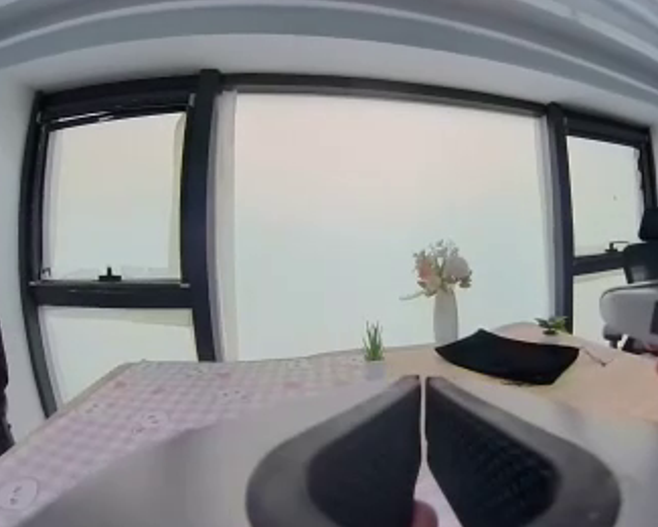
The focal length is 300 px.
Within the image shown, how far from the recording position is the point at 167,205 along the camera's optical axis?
50.67 inches

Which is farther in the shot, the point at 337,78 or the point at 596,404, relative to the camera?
the point at 337,78

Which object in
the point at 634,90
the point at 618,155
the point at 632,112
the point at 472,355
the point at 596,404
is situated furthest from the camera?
the point at 618,155

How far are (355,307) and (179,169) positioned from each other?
0.937 m

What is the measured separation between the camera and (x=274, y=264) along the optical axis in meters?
1.323

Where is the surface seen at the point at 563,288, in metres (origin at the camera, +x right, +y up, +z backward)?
(1.170, -0.163, -1.257)

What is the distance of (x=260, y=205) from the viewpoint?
4.278ft

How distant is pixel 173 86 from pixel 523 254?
71.63 inches

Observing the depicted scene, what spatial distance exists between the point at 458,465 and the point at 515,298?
1.539 metres

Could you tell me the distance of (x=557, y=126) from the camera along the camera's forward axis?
119.9 cm

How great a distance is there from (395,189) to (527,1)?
985mm

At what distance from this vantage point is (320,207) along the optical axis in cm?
130.2

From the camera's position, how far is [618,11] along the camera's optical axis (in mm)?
608

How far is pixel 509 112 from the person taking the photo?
4.080 feet

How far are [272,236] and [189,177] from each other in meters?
0.402

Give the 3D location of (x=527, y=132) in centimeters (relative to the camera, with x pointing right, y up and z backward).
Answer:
(101.3, 68.8, -127.8)

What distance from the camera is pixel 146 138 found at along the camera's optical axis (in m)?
1.250

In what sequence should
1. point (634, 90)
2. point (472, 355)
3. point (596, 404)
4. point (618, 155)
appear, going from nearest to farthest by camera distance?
point (596, 404) → point (472, 355) → point (634, 90) → point (618, 155)

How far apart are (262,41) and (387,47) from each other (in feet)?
1.487

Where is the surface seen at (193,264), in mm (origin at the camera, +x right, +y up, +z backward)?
(-525, -10, -1211)

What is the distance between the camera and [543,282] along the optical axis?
134.4 centimetres

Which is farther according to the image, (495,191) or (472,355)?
(495,191)

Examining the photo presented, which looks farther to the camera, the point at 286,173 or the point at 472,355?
the point at 286,173
